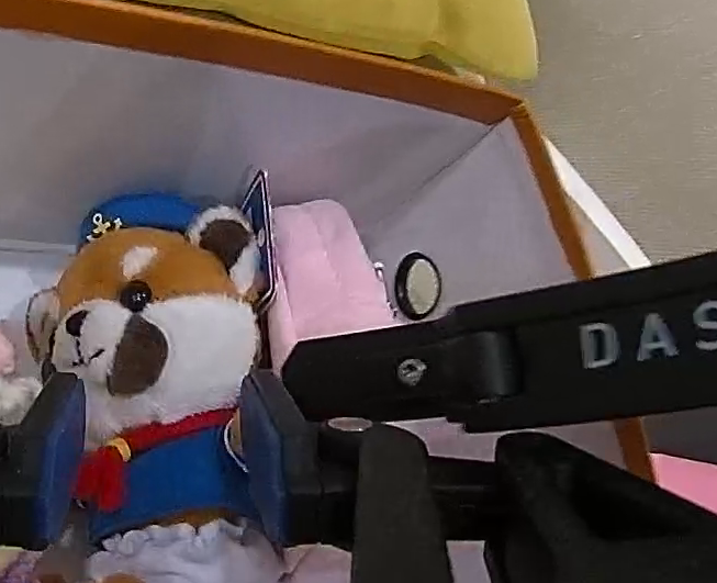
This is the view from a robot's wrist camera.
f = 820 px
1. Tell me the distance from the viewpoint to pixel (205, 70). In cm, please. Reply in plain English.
The camera is separated from pixel (205, 70) by 20.4 centimetres.
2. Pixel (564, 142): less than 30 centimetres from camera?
nope
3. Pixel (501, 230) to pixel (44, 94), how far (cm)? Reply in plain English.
A string stretched from pixel (501, 230) to pixel (44, 94) would measure 13.9 centimetres.
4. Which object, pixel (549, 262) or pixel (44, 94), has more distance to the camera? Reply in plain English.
Between pixel (549, 262) and pixel (44, 94), the one lying at greater depth is pixel (549, 262).
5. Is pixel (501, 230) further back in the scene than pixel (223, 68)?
yep
